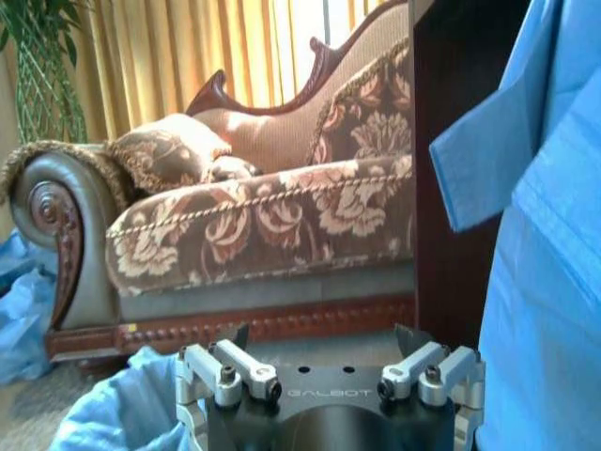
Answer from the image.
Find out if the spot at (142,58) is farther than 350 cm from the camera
no
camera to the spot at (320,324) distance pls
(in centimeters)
about 98.4 cm
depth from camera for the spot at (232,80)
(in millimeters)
about 2434 mm
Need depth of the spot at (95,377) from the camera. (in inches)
about 42.1 in
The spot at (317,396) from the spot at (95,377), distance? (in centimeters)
about 124.7 cm
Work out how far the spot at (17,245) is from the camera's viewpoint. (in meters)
about 1.377 m
